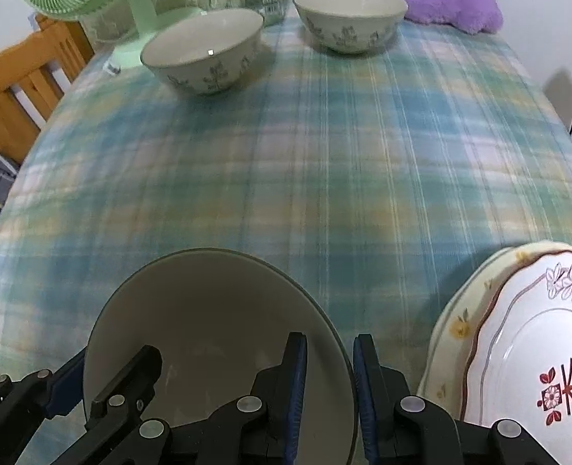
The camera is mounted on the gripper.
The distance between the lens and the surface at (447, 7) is 33.7 cm.
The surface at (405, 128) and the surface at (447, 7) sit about 28.4 cm from each other.
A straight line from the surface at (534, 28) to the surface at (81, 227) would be 79.3 cm long.
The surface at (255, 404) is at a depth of 7.4 cm.
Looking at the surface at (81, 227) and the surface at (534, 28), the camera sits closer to the surface at (81, 227).
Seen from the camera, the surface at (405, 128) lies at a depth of 26.3 cm.
